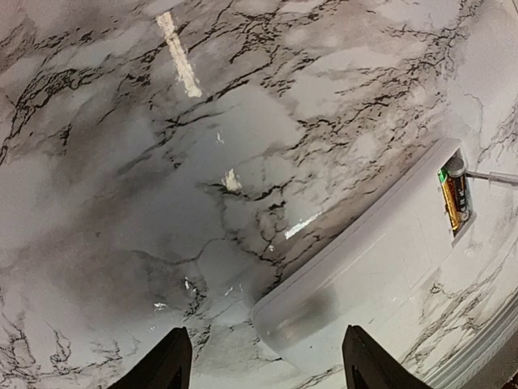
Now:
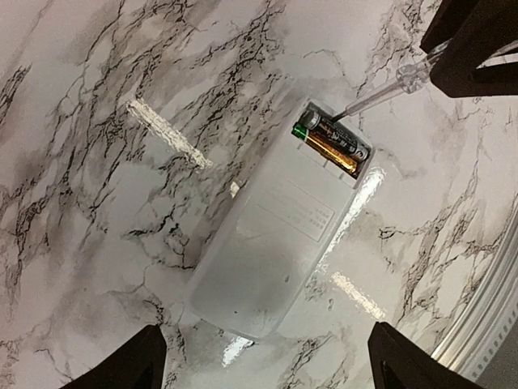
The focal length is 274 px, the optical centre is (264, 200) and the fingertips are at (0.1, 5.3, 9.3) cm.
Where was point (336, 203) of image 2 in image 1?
[437, 257]
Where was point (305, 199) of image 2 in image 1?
[421, 246]
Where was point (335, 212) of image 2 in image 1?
[433, 265]
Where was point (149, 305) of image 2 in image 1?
[187, 288]
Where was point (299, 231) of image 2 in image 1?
[403, 276]
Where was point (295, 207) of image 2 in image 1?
[411, 252]
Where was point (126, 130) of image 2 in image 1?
[279, 46]
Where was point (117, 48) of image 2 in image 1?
out of view
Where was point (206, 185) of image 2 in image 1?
[339, 173]
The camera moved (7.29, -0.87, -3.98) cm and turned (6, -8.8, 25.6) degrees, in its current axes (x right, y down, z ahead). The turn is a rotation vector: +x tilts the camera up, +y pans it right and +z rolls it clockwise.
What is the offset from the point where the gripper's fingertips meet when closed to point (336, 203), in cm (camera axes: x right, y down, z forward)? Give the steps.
Match in image 1: (437, 257)
Lens distortion: too large to triangulate
Depth by eye ≈ 14.1 cm
Right of the camera = (x - centre x) · depth / focal length = (336 - 264) · 14.1 / 274 = 3.7 cm
Down from the camera = (y - centre y) · depth / focal length = (203 - 200) · 14.1 / 274 = 0.2 cm
Offset = (right, down, depth) - fingertips = (3.7, 0.2, 14.1) - (0.1, 5.3, 9.3) = (3.6, -5.1, 4.8) cm
If I closed now, would that point be between the fingertips? no
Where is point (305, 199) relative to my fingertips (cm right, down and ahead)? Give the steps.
Match in image 1: (421, 246)
Lens distortion: too large to triangulate
Depth by eye ≈ 13.7 cm
Right of the camera = (x - centre x) · depth / focal length = (305 - 264) · 13.7 / 274 = 2.0 cm
Down from the camera = (y - centre y) · depth / focal length = (199 - 200) · 13.7 / 274 = 0.0 cm
Offset = (right, down, depth) - fingertips = (2.0, 0.0, 13.7) - (0.1, 5.3, 9.3) = (1.9, -5.3, 4.4) cm
If I closed now, would that point be between the fingertips? no
